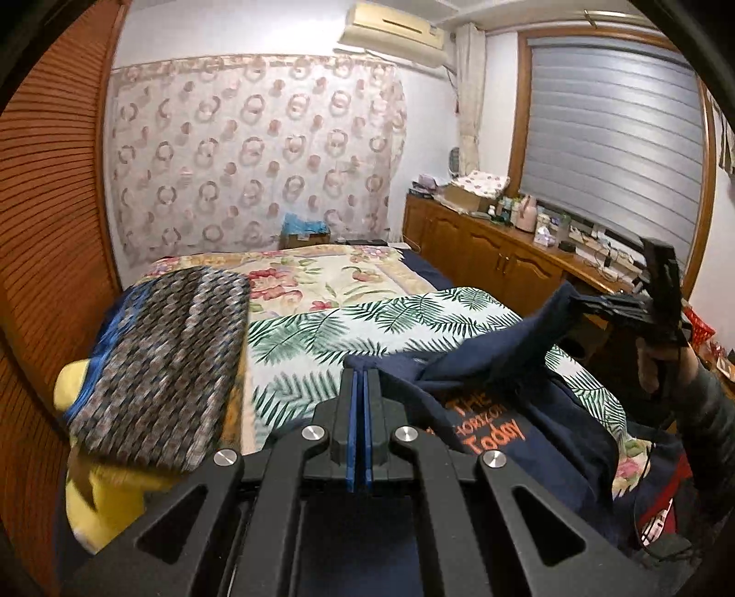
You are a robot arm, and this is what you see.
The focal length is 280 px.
Quick check: how far is the surface at <141, 463> from the surface at <489, 93>?
2.61 m

Guess how far the surface at <141, 463> is from the lens.
0.16 m

Tell me how far into the scene the surface at <438, 173> sits, measured from the camera.
2.24 m

how far away is the surface at <417, 98> from the camera in this shot
1.81 m

Distance of the surface at <421, 478> from camera < 0.03 m?
No

i need the depth for the surface at <320, 435>
0.08 m

